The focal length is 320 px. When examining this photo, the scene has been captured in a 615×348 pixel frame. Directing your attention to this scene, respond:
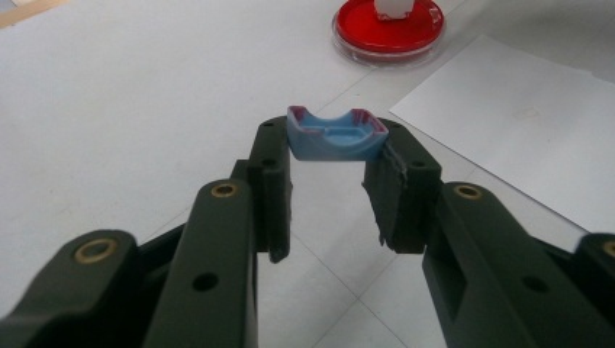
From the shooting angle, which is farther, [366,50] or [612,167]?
[366,50]

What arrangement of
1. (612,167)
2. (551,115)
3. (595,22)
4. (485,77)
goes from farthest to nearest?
1. (595,22)
2. (485,77)
3. (551,115)
4. (612,167)

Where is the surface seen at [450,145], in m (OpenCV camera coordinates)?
(0.079, -0.016, 0.174)

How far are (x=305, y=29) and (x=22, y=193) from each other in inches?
8.52

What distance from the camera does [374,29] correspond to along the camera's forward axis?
22.1 centimetres

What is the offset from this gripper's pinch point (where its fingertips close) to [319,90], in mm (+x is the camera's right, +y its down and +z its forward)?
(3, -51, 100)

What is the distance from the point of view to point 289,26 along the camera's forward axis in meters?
0.25

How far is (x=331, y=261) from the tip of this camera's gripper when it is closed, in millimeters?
57

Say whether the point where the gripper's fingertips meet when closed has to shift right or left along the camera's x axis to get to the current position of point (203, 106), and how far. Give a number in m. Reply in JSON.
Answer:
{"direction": "left", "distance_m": 0.073}

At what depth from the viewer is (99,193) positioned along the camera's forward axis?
0.571 feet

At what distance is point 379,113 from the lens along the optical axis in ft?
0.63

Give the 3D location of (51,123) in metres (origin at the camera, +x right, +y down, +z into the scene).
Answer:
(-0.172, -0.034, 0.210)

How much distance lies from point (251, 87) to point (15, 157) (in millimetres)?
153

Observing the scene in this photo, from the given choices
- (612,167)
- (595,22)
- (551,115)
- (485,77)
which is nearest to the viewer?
(612,167)

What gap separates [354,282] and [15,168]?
20.9 cm

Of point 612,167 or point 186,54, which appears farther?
point 186,54

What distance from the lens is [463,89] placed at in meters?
0.20

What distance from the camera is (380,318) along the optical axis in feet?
0.42

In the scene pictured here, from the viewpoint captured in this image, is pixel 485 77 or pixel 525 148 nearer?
pixel 525 148

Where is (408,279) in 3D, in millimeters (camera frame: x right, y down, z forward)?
(44, 45, 136)

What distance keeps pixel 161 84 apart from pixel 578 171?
25.8 cm

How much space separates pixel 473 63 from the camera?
211mm

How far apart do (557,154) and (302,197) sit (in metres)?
0.14

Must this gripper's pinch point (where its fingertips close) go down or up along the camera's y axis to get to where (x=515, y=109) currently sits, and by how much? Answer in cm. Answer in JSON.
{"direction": "up", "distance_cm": 3.4}

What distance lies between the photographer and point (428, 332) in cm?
12.4

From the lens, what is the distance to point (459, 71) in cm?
20.8

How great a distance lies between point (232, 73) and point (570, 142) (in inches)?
8.32
